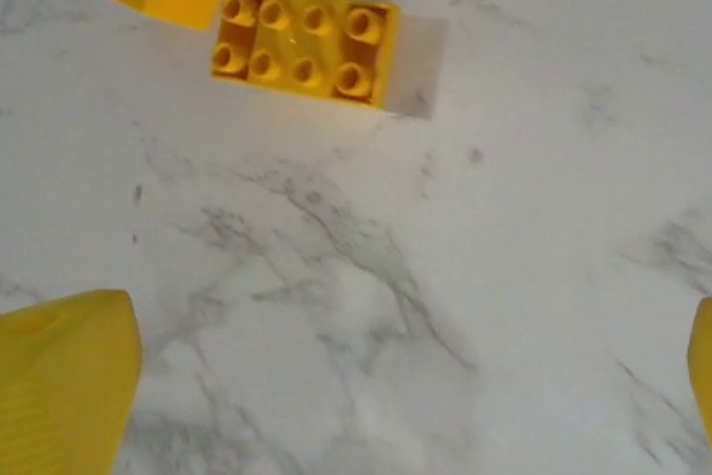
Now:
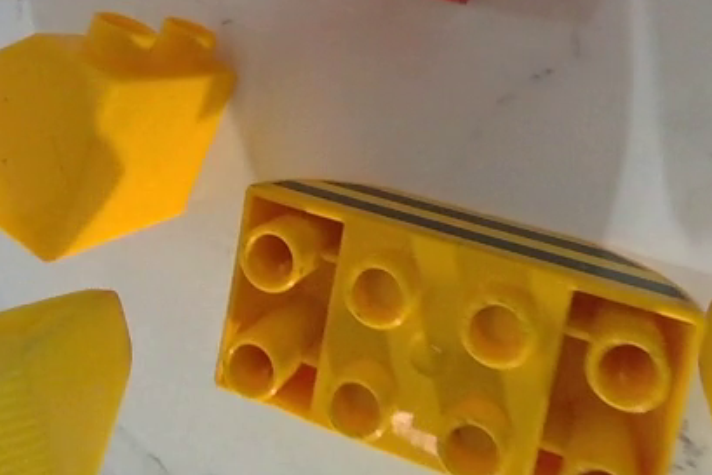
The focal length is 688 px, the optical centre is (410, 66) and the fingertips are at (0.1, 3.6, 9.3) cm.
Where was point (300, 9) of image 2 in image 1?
out of view
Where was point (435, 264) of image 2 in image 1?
[297, 1]
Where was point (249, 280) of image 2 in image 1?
[226, 24]
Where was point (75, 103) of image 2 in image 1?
out of view
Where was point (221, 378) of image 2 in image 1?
[214, 70]
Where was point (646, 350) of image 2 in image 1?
[367, 13]
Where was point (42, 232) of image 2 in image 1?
[138, 0]
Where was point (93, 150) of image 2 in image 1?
out of view
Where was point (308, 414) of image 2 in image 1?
[246, 78]
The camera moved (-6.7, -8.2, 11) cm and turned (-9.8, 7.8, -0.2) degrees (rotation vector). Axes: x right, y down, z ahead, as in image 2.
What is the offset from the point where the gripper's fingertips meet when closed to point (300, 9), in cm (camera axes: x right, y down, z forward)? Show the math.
Same point in image 1: out of view, so can't triangulate
Depth ≈ 11.7 cm
Right of the camera = (x - centre x) * depth / focal length = (300 - 410) * 11.7 / 688 = -1.9 cm
Down from the camera = (y - centre y) * depth / focal length = (9 - 66) * 11.7 / 688 = -1.0 cm
From the fingertips = (right, down, depth) - fingertips = (-1.9, -1.0, 11.7) - (0.1, 3.6, 9.3) = (-2.0, -4.6, 2.4) cm
Between the fingers? no
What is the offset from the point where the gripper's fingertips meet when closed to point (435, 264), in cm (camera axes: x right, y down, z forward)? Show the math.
Same point in image 1: (297, 1)
Lens distortion: small
Corrected for the turn = (297, 1) rotated by (9.8, -7.8, 0.2) degrees = (193, -126)
Shift in y = -126 - 264 = -390 px
Pixels from centre = -126 - 66 = -192 px
Depth = (focal length * move down - pixels from centre * move ahead) / shift = (688 * (-8.2) - (-192) * 11) / (-390) = (-5641.6 - (-2112)) / (-390) = -3529.6 / (-390) = 9.1 cm
Right of the camera = (x - centre x) * depth / focal length = (435 - 410) * 9.1 / 688 = 0.3 cm
Down from the camera = (y - centre y) * depth / focal length = (264 - 66) * 9.1 / 688 = 2.6 cm
From the fingertips = (right, down, depth) - fingertips = (0.3, 2.6, 9.1) - (0.1, 3.6, 9.3) = (0.2, -1.0, -0.2) cm
Between the fingers? maybe
